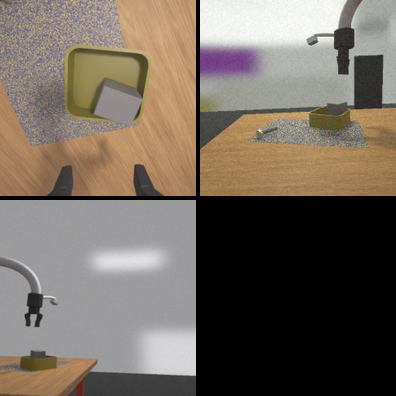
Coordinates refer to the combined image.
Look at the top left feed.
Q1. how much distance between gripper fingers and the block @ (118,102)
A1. From the end effector fingertips to the block @ (118,102) it is 0.119 m.

